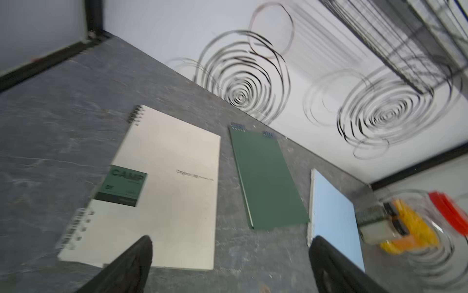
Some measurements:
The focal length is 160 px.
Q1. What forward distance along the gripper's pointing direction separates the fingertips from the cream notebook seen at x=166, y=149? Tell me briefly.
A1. Roughly 22.5 cm ahead of the tips.

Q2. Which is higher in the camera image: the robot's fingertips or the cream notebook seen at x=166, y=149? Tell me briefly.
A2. The cream notebook seen at x=166, y=149 is higher in the camera image.

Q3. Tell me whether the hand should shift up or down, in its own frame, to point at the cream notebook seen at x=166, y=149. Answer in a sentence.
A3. Shift down.

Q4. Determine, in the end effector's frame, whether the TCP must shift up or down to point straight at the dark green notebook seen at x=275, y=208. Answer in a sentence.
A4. The gripper should go down.

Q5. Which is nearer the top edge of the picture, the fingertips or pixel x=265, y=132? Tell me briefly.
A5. Pixel x=265, y=132 is nearer the top of the picture than the fingertips.

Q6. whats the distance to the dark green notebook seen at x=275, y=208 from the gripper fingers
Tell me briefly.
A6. 32.1 cm away.

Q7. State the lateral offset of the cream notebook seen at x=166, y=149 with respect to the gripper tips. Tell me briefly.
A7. Around 13.0 cm left.

